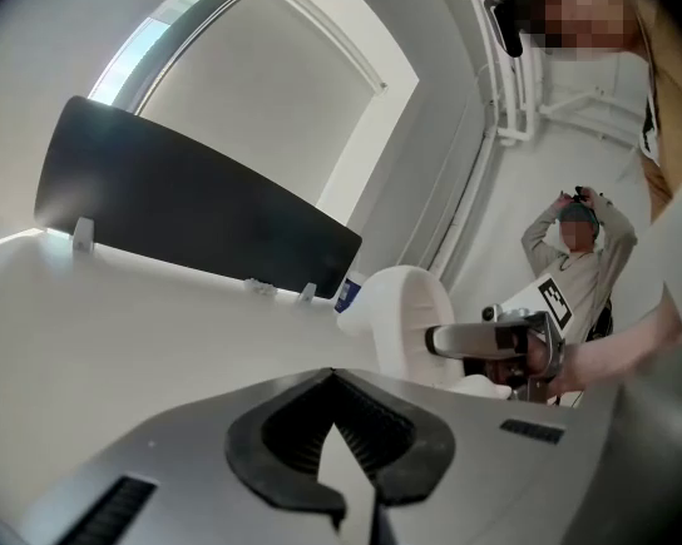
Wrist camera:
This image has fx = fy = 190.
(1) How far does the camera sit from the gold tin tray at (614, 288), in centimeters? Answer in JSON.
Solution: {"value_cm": null}
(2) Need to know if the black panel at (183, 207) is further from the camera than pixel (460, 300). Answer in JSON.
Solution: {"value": false}
